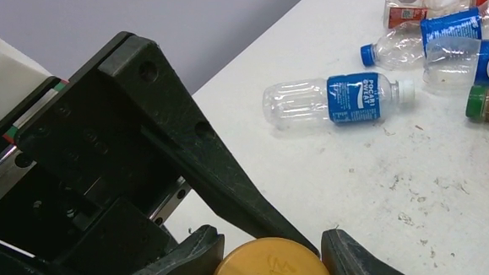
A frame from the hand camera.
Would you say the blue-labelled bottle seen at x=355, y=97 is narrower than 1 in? No.
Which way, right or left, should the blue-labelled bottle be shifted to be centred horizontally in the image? left
